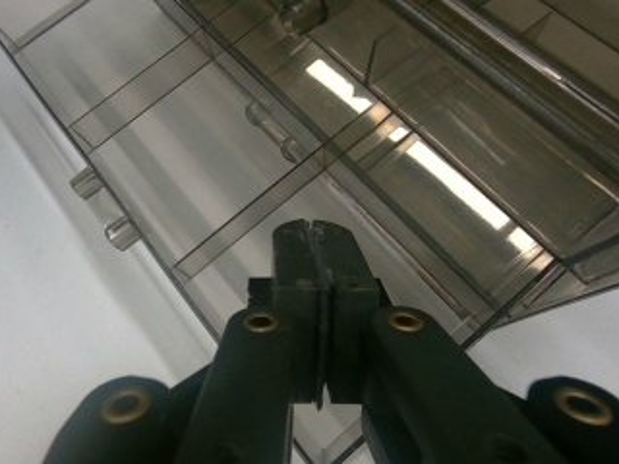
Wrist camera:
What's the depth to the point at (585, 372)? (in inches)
The camera is 6.6 in from the point at (585, 372).

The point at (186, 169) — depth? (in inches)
Estimated at 7.7 in.

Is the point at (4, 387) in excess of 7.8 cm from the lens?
yes

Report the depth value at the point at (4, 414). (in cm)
Maybe 15.5 cm.

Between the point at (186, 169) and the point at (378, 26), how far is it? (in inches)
Looks like 4.7 in.

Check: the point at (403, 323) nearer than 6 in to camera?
yes

